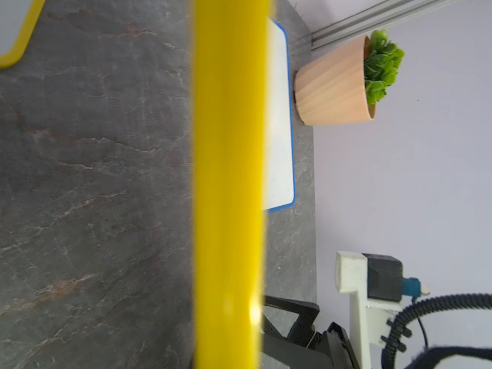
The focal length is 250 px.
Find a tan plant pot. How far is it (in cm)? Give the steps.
Location: (329, 85)
Edges: (293, 86), (364, 79)
Size in the image = √((364 - 293)² + (86 - 79)²) = 71 px
Real size ≈ 12.1 cm
Depth = focal length · real size / size in the image = 250 · 12.1 / 71 = 42.6 cm
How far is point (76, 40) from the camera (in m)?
0.192
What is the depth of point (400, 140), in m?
0.529
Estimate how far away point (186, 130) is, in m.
0.277
